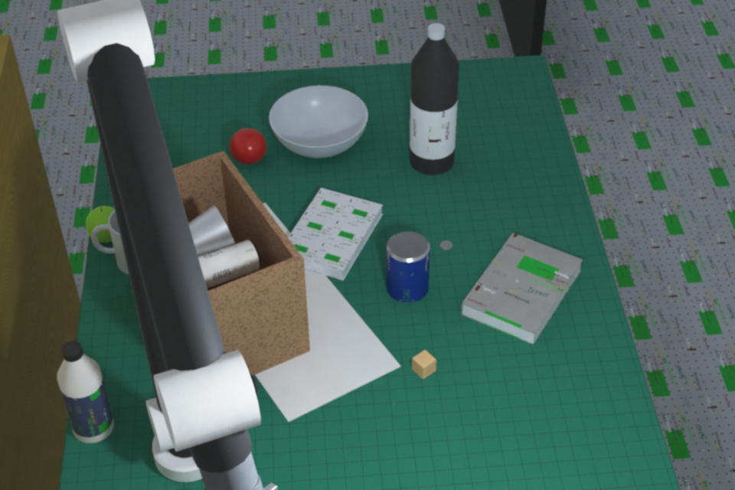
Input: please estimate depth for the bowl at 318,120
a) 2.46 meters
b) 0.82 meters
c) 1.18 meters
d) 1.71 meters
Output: a)
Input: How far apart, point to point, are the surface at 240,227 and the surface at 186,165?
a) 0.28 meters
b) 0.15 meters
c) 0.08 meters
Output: b)
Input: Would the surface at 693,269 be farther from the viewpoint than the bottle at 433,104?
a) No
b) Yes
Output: b)
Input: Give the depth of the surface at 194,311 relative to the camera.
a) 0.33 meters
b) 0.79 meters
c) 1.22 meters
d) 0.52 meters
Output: c)
